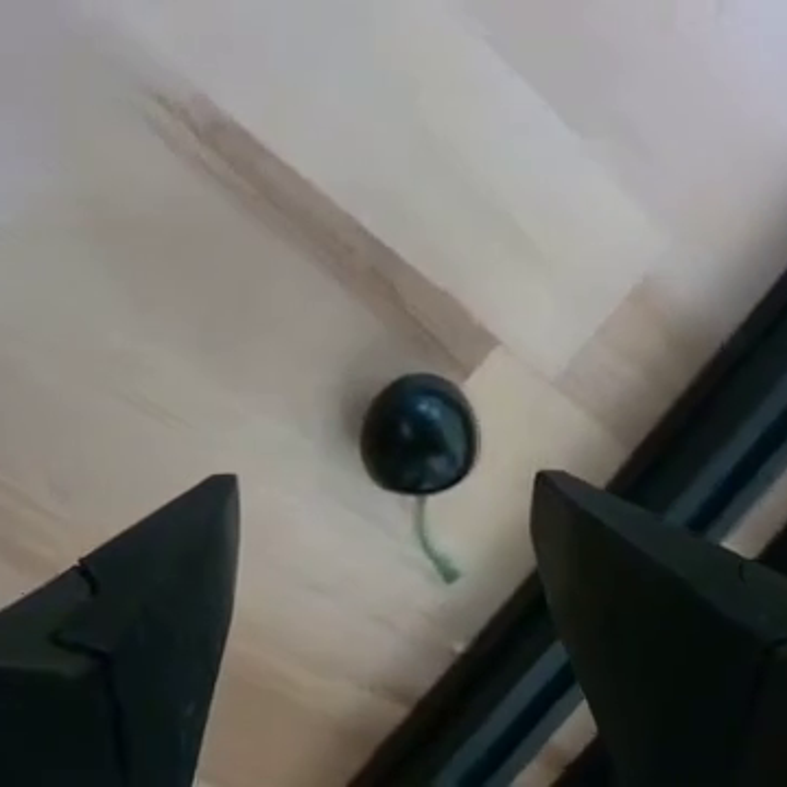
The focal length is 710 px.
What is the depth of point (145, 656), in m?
0.067
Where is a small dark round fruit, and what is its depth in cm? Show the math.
Location: (418, 423)
Edges: (419, 374), (419, 495)
Span in pixels = 495 - 374 = 121 px
Actual span ≈ 2.5 cm
Depth = focal length × actual span / span in pixels = 710 × 2.5 / 121 = 14.7 cm
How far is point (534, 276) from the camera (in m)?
0.160
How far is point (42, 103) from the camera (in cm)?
13.1
